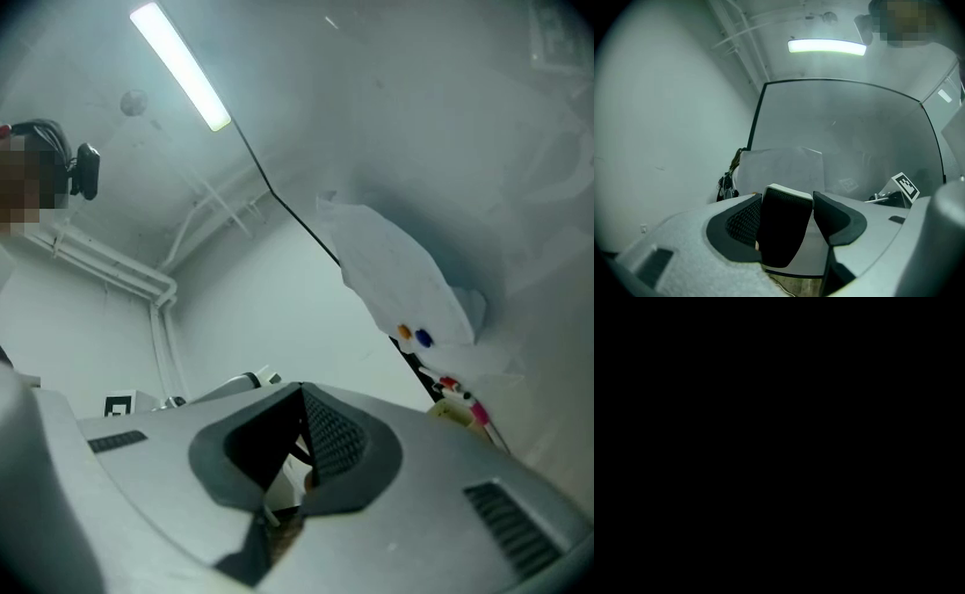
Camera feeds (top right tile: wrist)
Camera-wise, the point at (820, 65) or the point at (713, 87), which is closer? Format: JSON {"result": "point at (713, 87)"}
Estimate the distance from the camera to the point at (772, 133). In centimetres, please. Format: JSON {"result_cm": 35.4}
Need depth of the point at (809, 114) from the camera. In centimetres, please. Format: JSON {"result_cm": 34.6}
